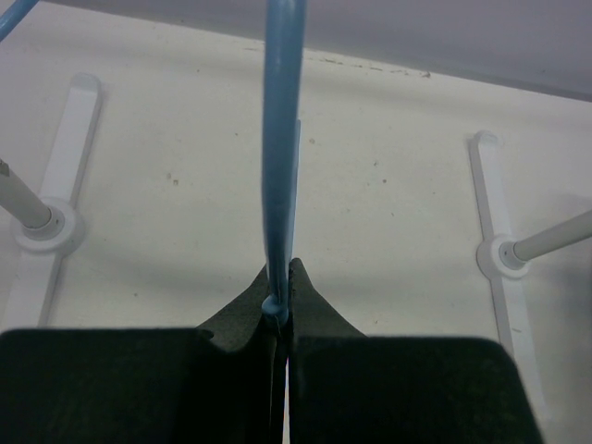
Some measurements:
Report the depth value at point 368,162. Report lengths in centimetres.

~47.8 cm

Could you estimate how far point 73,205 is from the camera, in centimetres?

~37.5 cm

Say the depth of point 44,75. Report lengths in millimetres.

~430 mm

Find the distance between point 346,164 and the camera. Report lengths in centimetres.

~46.9 cm

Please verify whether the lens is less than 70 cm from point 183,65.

Yep

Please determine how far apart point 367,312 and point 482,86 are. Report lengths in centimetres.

~42.5 cm

